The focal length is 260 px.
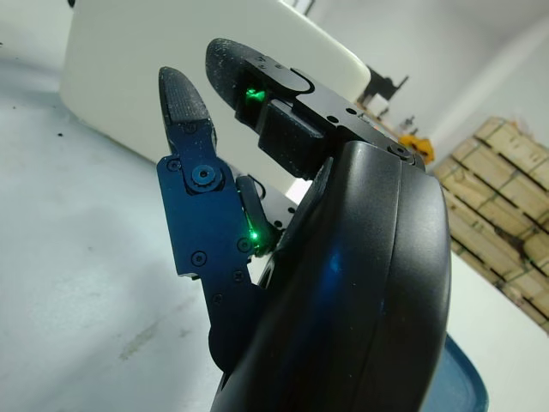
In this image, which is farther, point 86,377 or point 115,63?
point 115,63

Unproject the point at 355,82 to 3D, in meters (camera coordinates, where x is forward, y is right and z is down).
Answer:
(0.205, 0.070, -0.095)

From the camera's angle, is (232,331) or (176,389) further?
(176,389)

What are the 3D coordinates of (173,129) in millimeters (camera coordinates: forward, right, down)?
(82, -30, -23)

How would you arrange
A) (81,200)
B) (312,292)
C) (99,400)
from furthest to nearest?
1. (81,200)
2. (99,400)
3. (312,292)

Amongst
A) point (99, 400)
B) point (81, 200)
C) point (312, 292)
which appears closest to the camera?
point (312, 292)

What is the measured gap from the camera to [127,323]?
148mm

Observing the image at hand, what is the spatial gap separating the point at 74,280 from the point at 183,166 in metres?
0.126

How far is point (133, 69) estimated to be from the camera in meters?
0.218

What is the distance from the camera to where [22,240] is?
0.497 feet

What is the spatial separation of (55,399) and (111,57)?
237 mm

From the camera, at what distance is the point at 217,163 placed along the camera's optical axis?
80 mm

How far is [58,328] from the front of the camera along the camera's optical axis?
0.131 metres

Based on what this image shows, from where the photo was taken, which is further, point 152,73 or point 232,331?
point 152,73

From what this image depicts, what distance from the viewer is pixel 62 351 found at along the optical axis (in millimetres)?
125

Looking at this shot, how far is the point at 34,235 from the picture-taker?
157 mm

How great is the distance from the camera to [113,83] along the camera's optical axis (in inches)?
8.88

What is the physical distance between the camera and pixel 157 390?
0.133 meters

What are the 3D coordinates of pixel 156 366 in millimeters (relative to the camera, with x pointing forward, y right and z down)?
(140, -60, 89)

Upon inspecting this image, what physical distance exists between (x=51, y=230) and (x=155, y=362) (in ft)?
0.349

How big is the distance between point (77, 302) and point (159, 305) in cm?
4.4

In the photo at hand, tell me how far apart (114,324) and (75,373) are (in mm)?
27

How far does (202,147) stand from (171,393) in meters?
0.132
